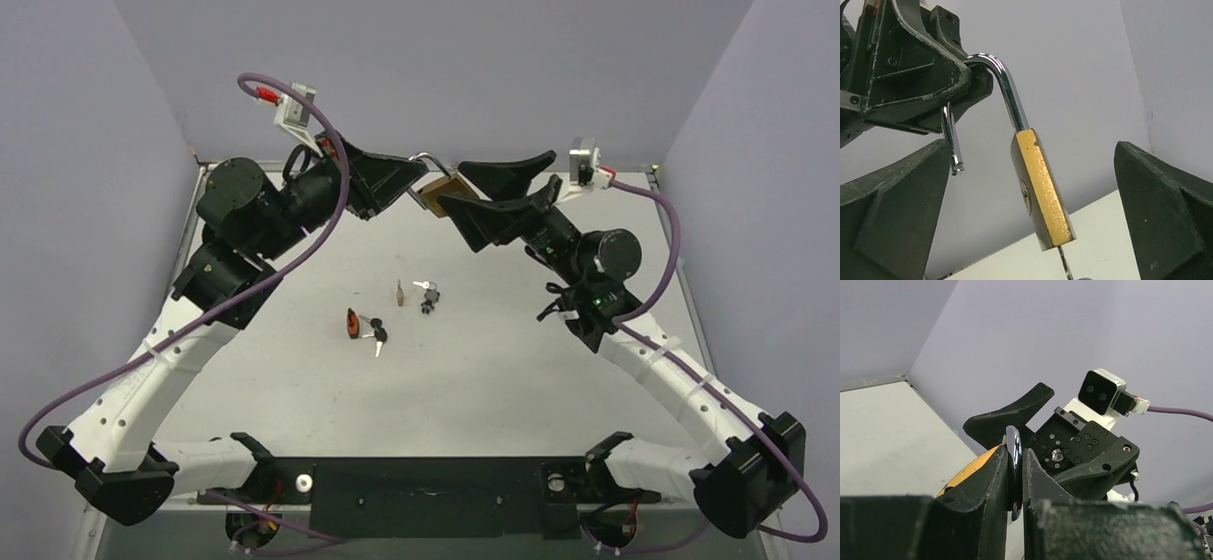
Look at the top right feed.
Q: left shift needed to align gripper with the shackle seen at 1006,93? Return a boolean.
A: true
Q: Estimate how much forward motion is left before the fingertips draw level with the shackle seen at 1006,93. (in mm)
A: Roughly 22 millimeters ahead of the tips.
